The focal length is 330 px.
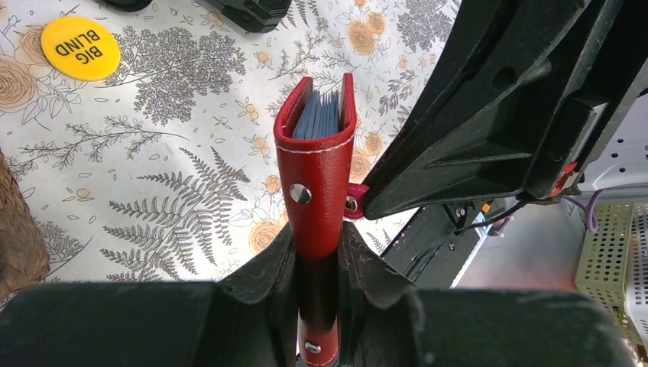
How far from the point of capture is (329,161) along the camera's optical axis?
89mm

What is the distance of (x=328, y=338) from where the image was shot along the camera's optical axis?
0.429 ft

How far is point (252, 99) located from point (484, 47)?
252mm

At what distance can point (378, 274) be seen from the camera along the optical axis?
8.4 cm

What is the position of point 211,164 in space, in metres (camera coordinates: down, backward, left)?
(-0.022, -0.308, 0.107)

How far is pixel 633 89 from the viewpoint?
0.407ft

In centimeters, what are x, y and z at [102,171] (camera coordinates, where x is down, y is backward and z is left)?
(-1.2, -26.0, 17.8)

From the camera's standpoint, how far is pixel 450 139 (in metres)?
0.14

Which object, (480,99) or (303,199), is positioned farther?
(480,99)

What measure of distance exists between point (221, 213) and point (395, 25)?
365 mm

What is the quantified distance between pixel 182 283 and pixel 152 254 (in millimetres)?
276

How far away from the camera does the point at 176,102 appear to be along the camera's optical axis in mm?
295

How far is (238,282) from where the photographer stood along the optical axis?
0.253 feet

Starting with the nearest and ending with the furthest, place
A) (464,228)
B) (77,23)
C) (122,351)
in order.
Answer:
1. (122,351)
2. (77,23)
3. (464,228)

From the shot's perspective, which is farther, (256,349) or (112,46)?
(112,46)

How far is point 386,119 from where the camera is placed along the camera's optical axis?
443 millimetres

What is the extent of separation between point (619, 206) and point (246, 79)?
88.5cm
